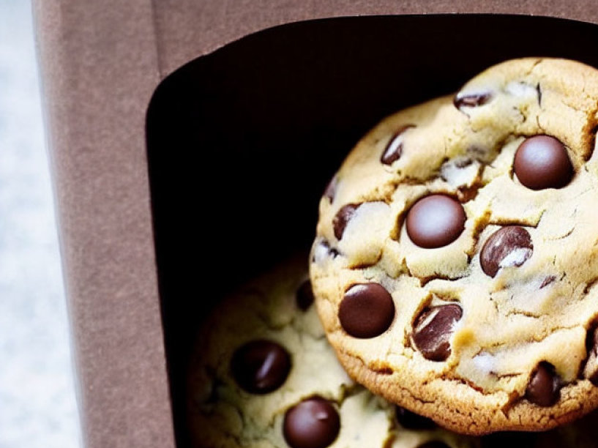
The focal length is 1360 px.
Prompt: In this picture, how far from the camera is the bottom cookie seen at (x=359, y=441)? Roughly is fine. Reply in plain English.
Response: Depth: 301 millimetres.

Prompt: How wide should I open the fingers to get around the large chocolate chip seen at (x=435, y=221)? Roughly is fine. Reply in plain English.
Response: About 13 millimetres.

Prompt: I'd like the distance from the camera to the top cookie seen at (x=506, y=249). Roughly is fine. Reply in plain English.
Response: 277 millimetres, roughly.

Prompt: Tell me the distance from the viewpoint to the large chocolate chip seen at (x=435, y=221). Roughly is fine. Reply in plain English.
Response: 282 millimetres or so.

